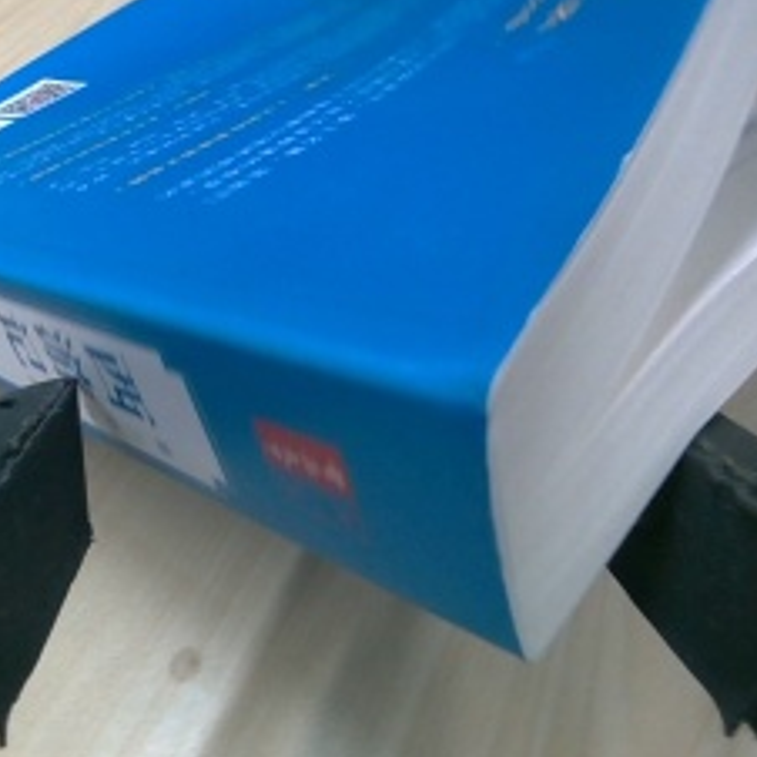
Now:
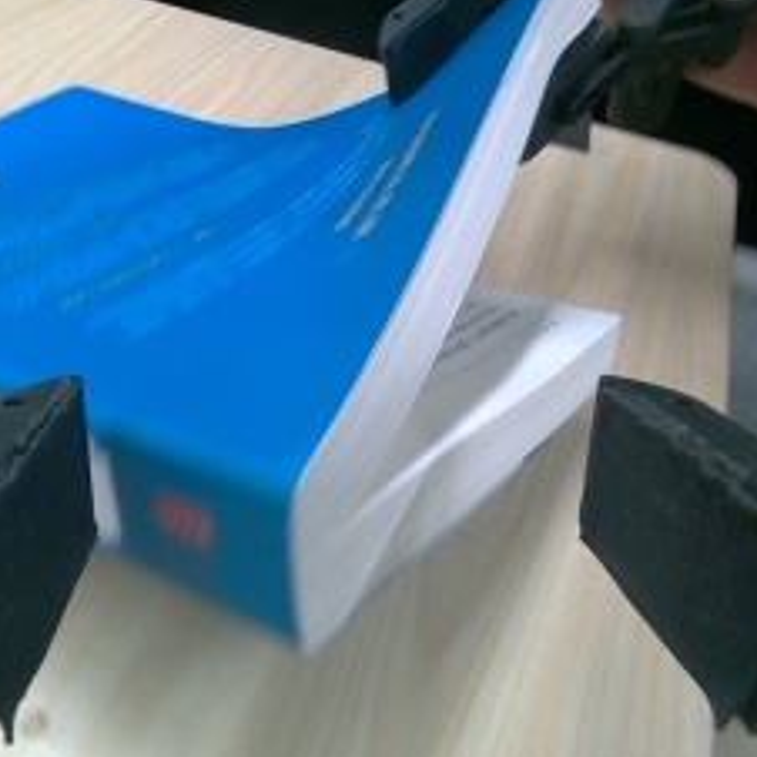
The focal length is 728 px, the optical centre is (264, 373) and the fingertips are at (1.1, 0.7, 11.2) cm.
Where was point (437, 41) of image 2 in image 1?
out of view
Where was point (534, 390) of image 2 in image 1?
out of view
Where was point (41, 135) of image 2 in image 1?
[135, 32]
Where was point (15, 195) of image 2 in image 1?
[105, 91]
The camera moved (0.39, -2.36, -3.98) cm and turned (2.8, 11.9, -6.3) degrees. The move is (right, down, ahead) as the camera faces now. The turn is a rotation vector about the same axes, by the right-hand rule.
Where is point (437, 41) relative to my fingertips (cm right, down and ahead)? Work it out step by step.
Match in image 1: out of view, so can't triangulate
Depth ≈ 20.9 cm
Right of the camera = (x - centre x) × depth / focal length = (437 - 264) × 20.9 / 728 = 5.0 cm
Down from the camera = (y - centre y) × depth / focal length = (41 - 373) × 20.9 / 728 = -9.5 cm
From the fingertips = (right, down, depth) - fingertips = (5.0, -9.5, 20.9) - (1.1, 0.7, 11.2) = (3.9, -10.2, 9.7) cm
If I closed now, would that point be between the fingertips? no
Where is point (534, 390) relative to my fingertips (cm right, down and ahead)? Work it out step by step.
Match in image 1: out of view, so can't triangulate
Depth ≈ 18.2 cm
Right of the camera = (x - centre x) × depth / focal length = (534 - 264) × 18.2 / 728 = 6.8 cm
Down from the camera = (y - centre y) × depth / focal length = (390 - 373) × 18.2 / 728 = 0.4 cm
From the fingertips = (right, down, depth) - fingertips = (6.8, 0.4, 18.2) - (1.1, 0.7, 11.2) = (5.7, -0.3, 7.0) cm
If I closed now, would that point be between the fingertips? no
